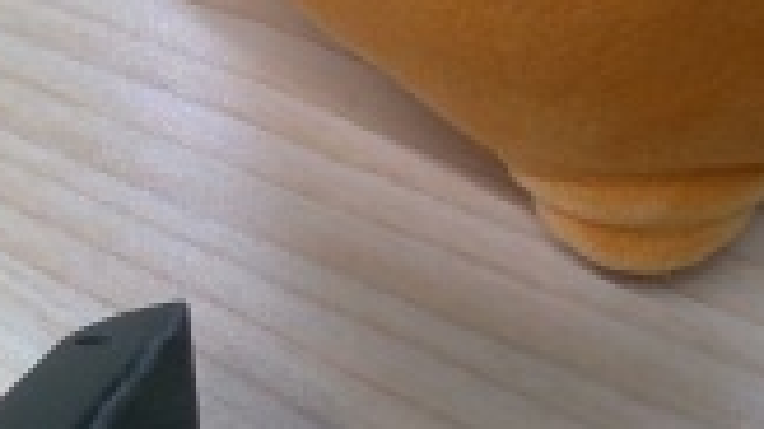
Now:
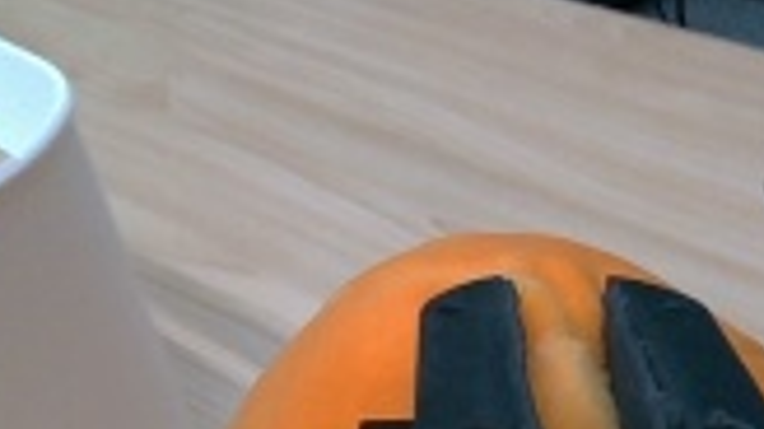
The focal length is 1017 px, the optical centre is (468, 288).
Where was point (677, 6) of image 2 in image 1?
out of view
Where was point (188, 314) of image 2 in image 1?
out of view
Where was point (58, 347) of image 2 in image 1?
out of view
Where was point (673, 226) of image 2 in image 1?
out of view
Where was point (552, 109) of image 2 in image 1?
out of view
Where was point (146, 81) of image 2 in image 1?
out of view
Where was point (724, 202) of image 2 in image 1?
out of view
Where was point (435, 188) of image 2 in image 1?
out of view
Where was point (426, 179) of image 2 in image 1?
out of view
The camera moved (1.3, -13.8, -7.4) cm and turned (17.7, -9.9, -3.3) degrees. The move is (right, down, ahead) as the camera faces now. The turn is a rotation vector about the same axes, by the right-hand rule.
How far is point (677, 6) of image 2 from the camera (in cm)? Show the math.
Match in image 1: out of view, so can't triangulate
Depth by eye ~ 187.9 cm
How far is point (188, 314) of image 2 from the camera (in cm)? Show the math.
Match in image 1: out of view, so can't triangulate
Depth by eye ~ 38.3 cm
